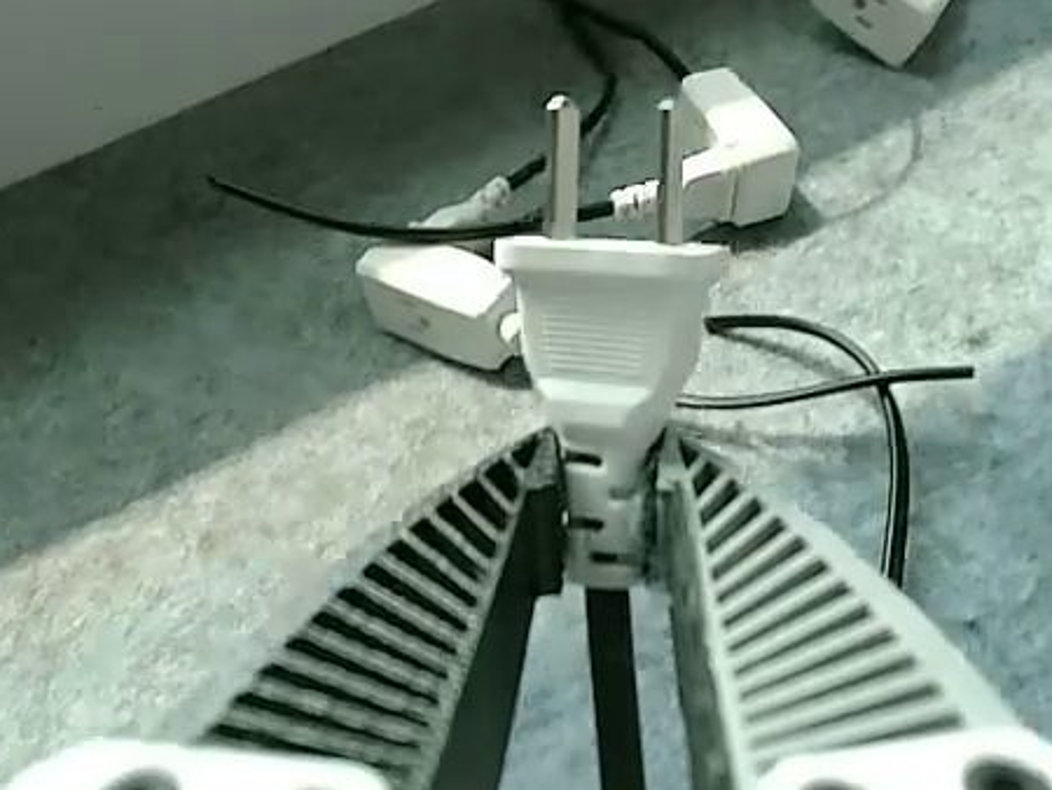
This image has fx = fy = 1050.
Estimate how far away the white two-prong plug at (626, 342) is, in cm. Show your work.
True span ≈ 2.2 cm
Edge pixels: (519, 313), (695, 361)
Apparent span = √((695 − 519)² + (361 − 313)²) = 182 px
Depth = focal length × true span / apparent span = 1050 × 2.2 / 182 = 12.7 cm
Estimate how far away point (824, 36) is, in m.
0.40
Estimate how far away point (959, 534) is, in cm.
26.5
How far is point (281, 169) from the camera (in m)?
0.40
